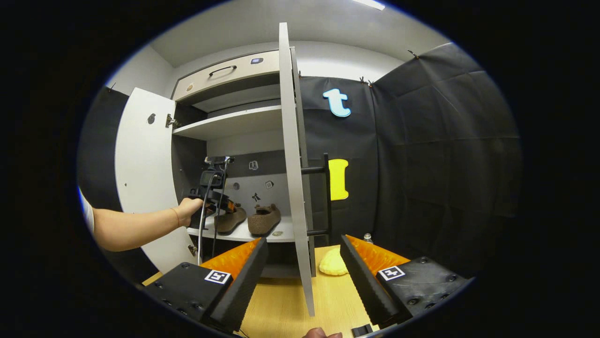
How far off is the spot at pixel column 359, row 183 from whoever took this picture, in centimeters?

Around 104.3 centimeters.

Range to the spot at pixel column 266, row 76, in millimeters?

Around 401 millimeters.

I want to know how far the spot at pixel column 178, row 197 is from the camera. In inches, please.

Around 16.9 inches.

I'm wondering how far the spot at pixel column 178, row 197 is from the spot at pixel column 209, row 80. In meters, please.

Around 0.519 meters.

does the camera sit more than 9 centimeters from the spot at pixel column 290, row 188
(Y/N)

Y.

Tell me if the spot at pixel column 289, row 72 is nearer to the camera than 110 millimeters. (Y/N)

N.

